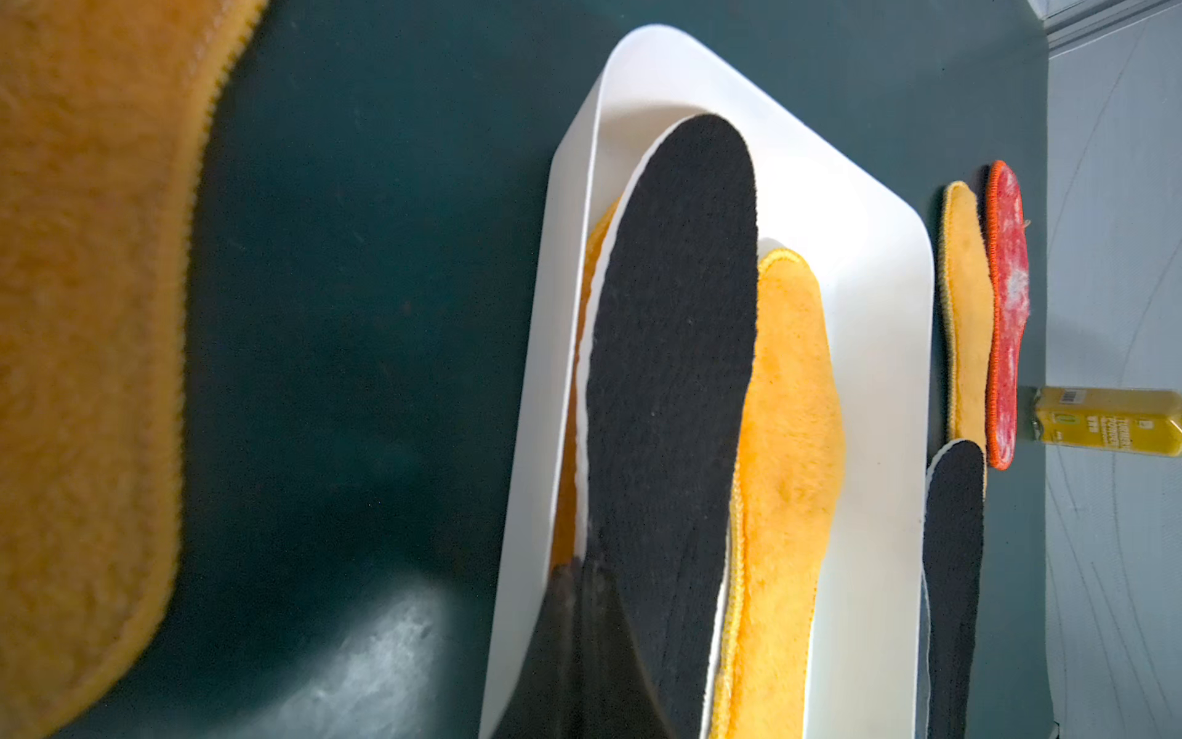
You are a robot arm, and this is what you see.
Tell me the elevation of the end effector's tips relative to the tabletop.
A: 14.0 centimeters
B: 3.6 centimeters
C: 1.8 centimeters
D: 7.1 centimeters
B: 3.6 centimeters

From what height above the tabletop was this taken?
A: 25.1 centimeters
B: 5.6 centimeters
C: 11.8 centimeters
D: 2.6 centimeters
C: 11.8 centimeters

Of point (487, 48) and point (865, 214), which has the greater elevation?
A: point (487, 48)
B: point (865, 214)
B: point (865, 214)

